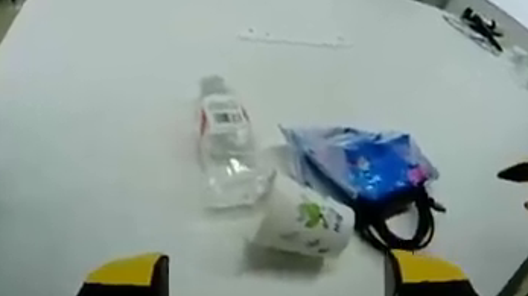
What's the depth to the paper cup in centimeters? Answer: I'd estimate 26.2 cm.
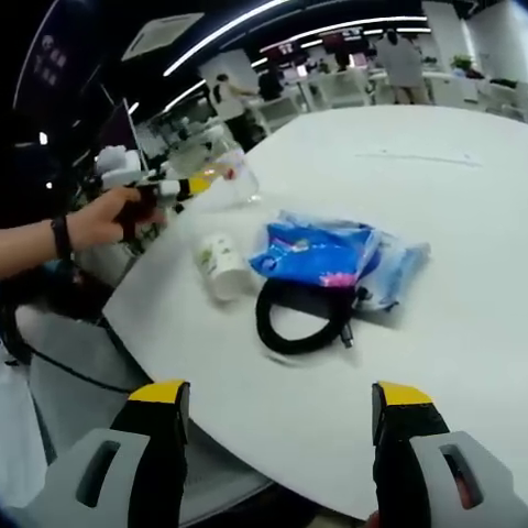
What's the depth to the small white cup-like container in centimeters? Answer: I'd estimate 28.2 cm.
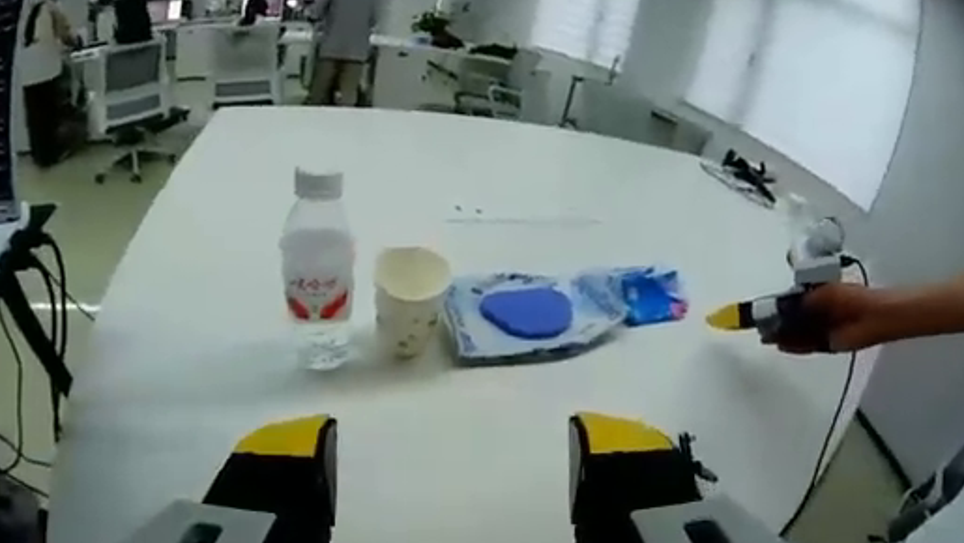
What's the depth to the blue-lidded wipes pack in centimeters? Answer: I'd estimate 42.1 cm.
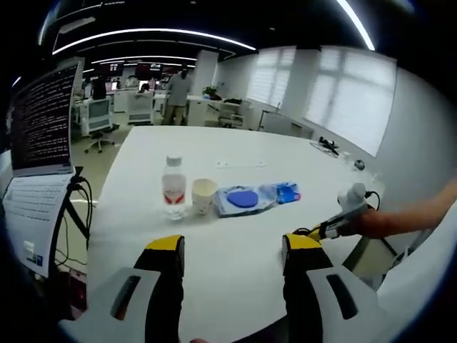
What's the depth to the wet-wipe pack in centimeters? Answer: I'd estimate 48.6 cm.
